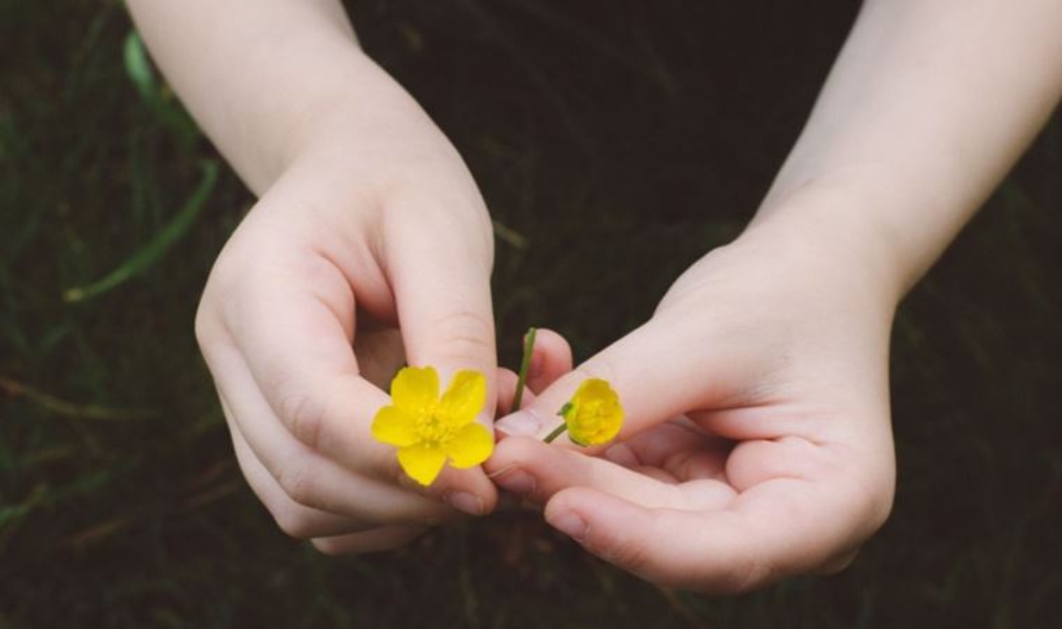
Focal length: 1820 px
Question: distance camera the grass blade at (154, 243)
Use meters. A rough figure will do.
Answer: around 0.66 m

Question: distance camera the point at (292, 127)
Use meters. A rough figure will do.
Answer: around 0.53 m

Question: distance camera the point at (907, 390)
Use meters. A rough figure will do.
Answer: around 0.71 m

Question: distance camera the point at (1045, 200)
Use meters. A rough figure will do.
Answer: around 0.74 m

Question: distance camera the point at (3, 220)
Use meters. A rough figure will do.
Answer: around 0.70 m

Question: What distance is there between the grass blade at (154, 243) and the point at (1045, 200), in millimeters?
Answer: around 356 mm

